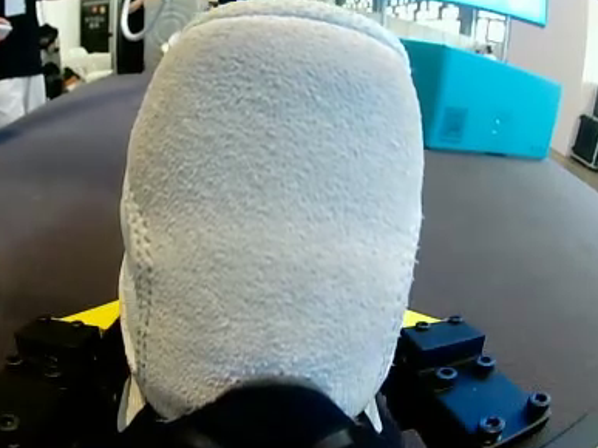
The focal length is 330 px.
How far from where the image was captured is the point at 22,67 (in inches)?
26.95

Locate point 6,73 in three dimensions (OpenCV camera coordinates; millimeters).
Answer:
(-918, -456, 634)

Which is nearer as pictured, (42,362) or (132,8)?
(42,362)

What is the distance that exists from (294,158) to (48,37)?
3646 millimetres

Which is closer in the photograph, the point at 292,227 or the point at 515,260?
the point at 292,227

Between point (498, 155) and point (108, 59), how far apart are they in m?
4.518

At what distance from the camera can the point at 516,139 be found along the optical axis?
43.2 centimetres

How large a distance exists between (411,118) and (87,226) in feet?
0.674

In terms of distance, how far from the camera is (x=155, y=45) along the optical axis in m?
2.526

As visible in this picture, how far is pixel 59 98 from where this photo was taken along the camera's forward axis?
498mm

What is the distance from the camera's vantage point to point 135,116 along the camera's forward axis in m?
0.409

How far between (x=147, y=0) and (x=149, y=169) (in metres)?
3.378

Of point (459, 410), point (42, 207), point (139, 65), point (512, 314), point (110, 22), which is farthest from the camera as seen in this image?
point (110, 22)

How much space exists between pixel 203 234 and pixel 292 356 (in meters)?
0.028

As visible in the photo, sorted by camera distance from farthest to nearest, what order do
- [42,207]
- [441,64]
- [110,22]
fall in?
[110,22] > [441,64] > [42,207]

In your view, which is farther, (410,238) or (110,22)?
(110,22)

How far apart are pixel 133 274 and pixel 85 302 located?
0.358 ft

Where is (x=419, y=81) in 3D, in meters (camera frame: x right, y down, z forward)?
(0.176, -0.193, 0.405)

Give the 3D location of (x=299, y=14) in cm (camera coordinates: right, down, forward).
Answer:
(0.1, -4.3, 5.7)

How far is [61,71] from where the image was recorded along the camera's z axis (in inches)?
94.44

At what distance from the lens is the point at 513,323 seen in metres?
0.157

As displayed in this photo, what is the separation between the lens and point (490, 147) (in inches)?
16.86

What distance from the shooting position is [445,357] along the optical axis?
0.074 meters
